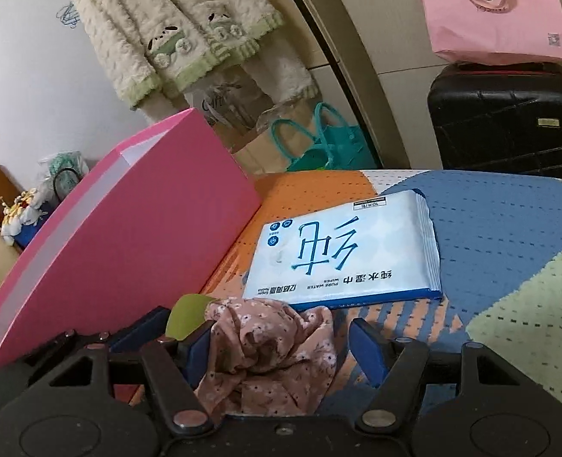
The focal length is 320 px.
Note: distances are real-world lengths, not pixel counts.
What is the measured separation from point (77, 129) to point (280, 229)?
138.1 centimetres

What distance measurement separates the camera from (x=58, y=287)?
0.536 ft

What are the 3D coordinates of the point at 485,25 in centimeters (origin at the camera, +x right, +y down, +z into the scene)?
(40.1, -41.7, 44.1)

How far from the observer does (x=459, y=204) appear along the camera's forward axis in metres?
0.18

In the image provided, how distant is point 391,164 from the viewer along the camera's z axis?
3.538ft

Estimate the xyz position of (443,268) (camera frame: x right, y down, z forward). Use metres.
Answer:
(0.089, 0.020, 0.158)

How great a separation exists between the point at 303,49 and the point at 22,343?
3.792ft

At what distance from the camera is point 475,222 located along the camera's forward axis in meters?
0.17

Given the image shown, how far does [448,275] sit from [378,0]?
0.80m

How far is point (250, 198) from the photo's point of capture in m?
0.29

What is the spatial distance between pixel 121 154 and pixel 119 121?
112.8 cm

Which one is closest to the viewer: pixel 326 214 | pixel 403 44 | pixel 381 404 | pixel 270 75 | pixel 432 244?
pixel 381 404

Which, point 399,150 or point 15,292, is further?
point 399,150

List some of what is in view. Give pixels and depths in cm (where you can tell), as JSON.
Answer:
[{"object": "pink floral cloth", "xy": [272, 352], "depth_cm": 13.7}, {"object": "teal bag", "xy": [327, 142]}, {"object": "patchwork bed cover", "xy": [503, 223], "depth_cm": 15.6}]

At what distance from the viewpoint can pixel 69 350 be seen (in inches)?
6.00

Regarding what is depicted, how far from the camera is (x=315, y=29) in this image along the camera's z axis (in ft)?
1.99

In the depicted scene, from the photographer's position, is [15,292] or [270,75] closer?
[15,292]

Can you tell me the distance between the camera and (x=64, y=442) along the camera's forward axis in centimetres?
3.7
